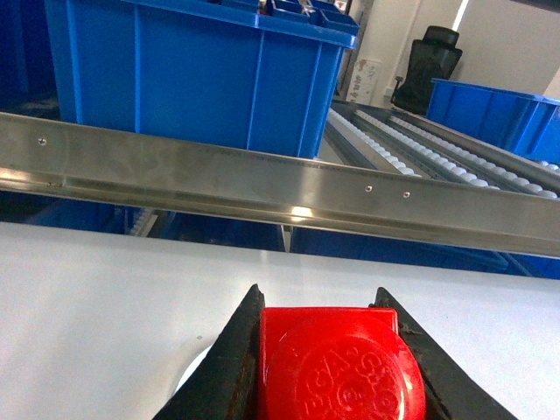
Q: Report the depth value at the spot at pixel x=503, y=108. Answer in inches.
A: around 38.1 inches
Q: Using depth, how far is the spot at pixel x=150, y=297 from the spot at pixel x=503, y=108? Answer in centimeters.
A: around 102.9 centimeters
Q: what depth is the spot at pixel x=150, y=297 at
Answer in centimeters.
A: around 44.6 centimeters
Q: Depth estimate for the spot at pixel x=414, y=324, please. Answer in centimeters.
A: around 7.8 centimeters
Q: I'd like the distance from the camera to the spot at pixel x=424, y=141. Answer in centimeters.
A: around 100.4 centimeters
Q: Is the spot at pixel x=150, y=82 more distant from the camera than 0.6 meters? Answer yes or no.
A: no
